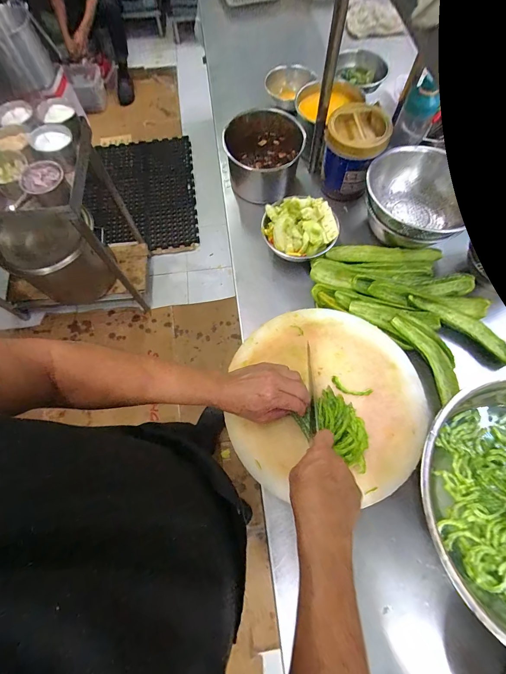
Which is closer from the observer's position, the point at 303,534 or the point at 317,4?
the point at 303,534

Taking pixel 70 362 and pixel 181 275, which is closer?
pixel 70 362

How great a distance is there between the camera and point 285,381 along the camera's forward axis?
19.14 inches

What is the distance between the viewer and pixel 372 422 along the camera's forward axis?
54.4cm

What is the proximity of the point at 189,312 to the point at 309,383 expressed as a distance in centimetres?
123.2

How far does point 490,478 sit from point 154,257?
1.78 m

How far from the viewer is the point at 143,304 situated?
1.70 m

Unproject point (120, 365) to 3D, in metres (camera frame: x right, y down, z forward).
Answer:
(-0.182, 0.039, 0.422)

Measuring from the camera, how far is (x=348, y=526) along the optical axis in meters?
0.36

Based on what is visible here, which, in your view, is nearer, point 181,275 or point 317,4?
point 317,4

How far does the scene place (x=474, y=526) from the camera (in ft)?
1.69

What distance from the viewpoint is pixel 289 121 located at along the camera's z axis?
0.78 meters

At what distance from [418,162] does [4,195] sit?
1236mm

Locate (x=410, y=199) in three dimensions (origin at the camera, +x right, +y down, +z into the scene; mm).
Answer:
(379, -331, 739)

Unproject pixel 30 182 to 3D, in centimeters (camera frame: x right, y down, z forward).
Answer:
(-69.3, -48.1, 95.5)

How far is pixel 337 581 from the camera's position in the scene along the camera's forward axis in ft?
1.04

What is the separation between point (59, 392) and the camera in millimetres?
389

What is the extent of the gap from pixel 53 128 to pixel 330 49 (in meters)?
0.95

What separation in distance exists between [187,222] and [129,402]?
1782 mm

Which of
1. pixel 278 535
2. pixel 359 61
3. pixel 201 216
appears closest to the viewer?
pixel 278 535

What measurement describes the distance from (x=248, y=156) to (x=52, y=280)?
4.034ft

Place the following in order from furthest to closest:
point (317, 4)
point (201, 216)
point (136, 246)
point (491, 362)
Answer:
1. point (201, 216)
2. point (136, 246)
3. point (317, 4)
4. point (491, 362)

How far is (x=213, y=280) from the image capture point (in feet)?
5.86
